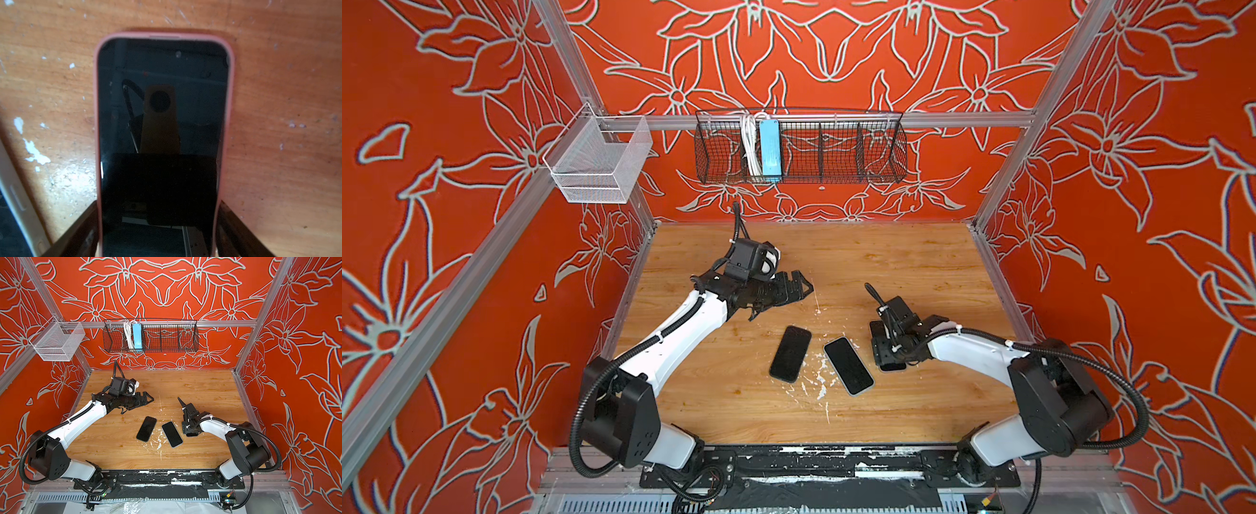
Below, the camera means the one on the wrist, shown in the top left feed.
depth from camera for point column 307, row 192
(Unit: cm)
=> 10.7 cm.
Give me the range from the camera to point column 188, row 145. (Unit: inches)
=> 3.4 in.
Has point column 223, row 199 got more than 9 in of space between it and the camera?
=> No.
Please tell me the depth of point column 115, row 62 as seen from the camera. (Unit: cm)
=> 7.7 cm.
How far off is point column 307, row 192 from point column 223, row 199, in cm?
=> 5.6 cm.
